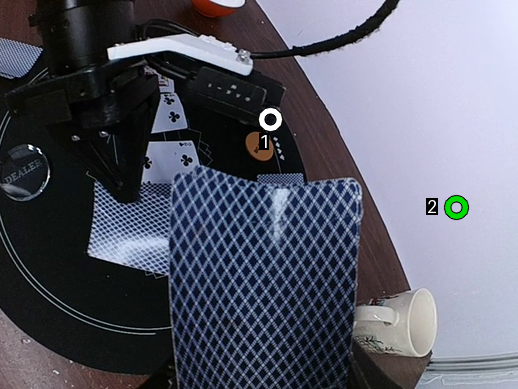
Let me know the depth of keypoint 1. The range from the camera to keypoint 1 is 14.3 cm.
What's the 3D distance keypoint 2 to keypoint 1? The distance of keypoint 2 from keypoint 1 is about 46.1 cm.
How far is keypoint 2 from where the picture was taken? Measured from the camera, keypoint 2 is 42.2 cm away.
